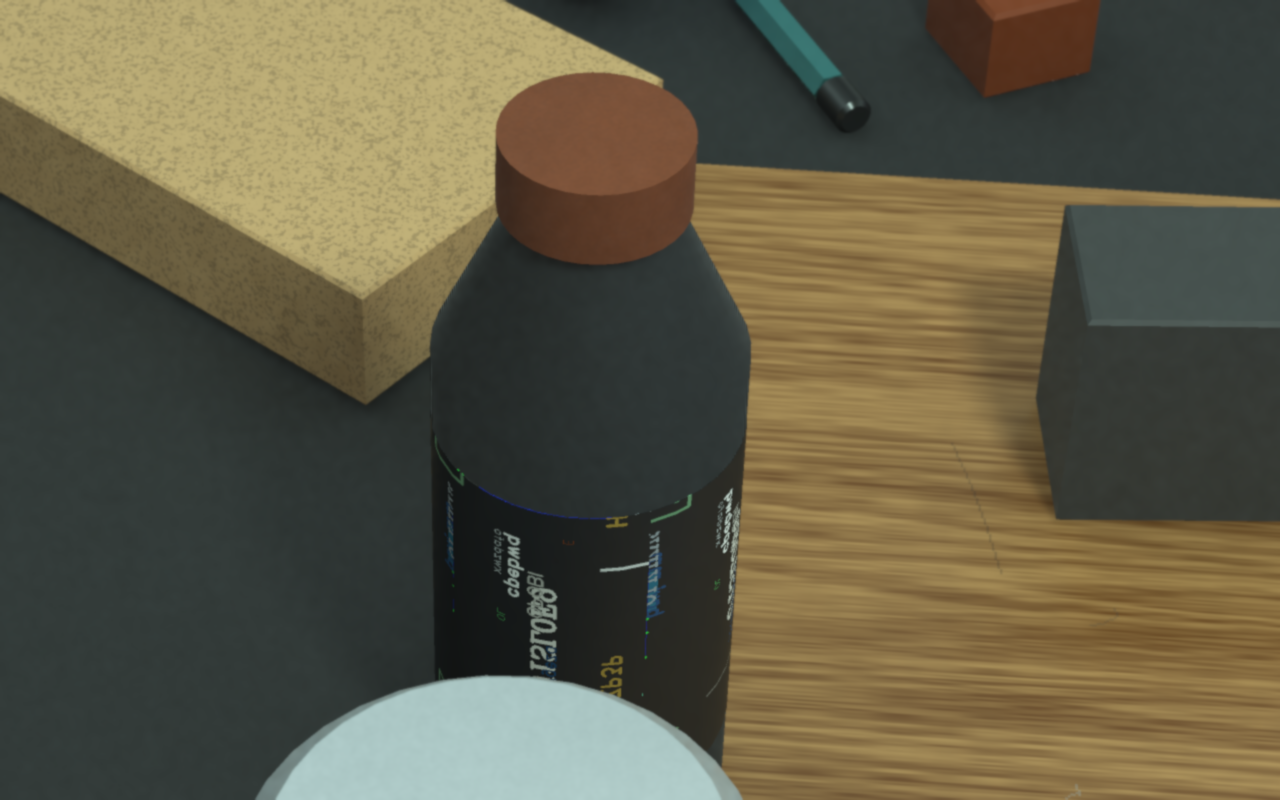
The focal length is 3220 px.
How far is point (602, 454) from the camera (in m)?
0.486
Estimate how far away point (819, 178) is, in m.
0.691
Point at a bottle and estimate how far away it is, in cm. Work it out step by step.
Pixel: (591, 415)
Opposite edges: (431, 403), (746, 426)
Apparent size = √((746 − 431)² + (426 − 403)²) = 316 px
Physical size ≈ 4.9 cm
Distance = focal length × physical size / apparent size = 3220 × 4.9 / 316 = 49.9 cm
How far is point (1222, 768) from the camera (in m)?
0.569
